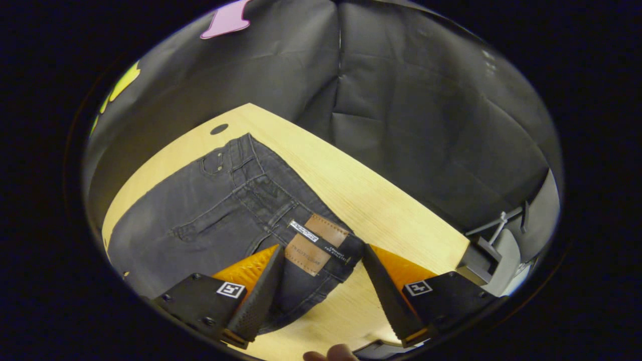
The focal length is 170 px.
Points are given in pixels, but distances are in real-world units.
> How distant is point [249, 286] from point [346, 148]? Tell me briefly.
Straight line: 86.6 cm.
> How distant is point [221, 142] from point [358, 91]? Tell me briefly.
Straight line: 62.0 cm.
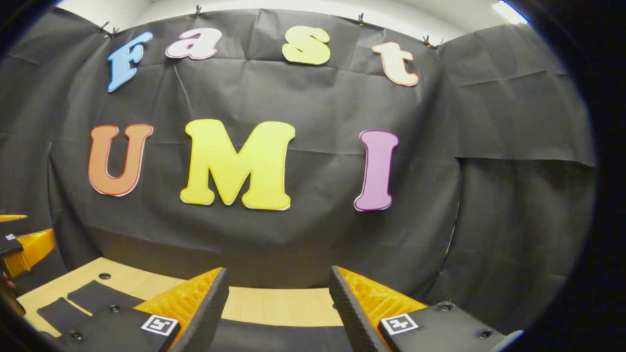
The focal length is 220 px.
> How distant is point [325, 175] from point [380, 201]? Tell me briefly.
Straight line: 24.4 cm.
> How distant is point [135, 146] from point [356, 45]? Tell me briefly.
Straight line: 110.6 cm.
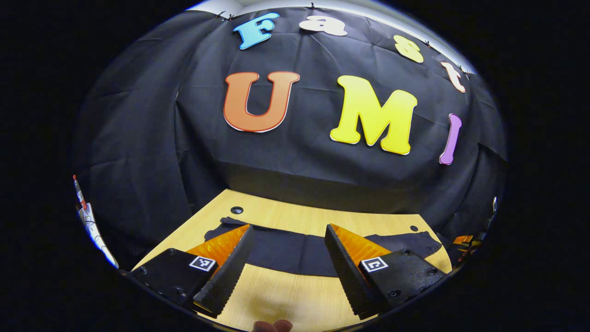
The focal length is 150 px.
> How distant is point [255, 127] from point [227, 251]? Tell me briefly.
Straight line: 54.4 cm.
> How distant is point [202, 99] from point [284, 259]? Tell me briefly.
Straight line: 79.7 cm.
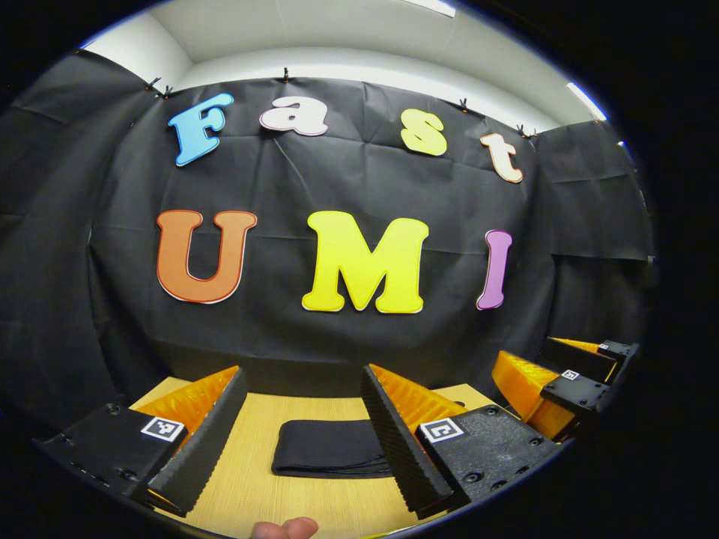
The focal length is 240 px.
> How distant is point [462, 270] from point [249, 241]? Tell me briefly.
Straight line: 65.6 cm.
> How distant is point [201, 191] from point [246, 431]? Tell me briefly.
Straight line: 79.0 cm.
